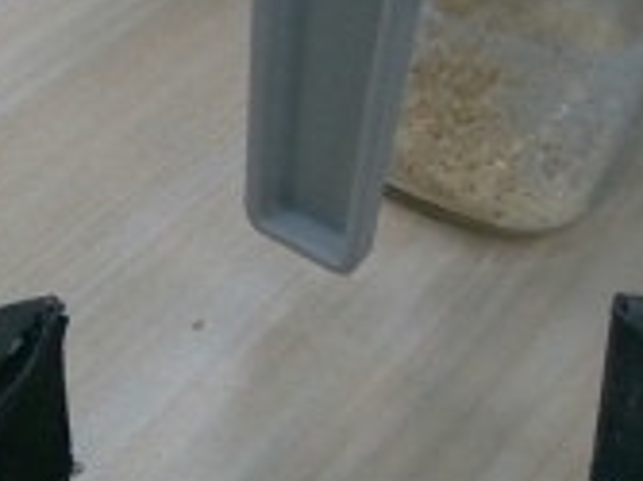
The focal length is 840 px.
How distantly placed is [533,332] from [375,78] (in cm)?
7.0

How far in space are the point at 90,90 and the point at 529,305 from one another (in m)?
0.110

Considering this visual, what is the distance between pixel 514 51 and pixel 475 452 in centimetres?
6.7

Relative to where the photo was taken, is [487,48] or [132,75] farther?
[132,75]

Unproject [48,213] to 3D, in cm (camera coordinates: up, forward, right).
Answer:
(0.6, 17.1, -5.7)

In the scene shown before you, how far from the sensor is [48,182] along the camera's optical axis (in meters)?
0.177

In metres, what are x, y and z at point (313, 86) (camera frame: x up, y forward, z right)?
(0.022, 0.120, -0.001)

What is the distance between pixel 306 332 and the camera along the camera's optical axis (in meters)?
0.157

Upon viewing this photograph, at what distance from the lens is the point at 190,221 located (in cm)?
17.3

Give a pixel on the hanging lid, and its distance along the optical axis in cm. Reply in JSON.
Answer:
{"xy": [340, 40], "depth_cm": 11.2}

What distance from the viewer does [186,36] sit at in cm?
21.0

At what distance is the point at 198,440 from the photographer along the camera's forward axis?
14.2cm

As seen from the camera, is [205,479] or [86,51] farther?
[86,51]

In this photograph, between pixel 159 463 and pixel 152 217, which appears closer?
pixel 159 463

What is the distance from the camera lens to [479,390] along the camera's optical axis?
5.98 inches

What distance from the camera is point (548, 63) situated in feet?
0.456

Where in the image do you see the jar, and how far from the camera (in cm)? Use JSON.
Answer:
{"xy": [548, 40], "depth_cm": 13.6}

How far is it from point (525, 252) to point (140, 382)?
8.1cm

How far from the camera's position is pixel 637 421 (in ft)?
0.299
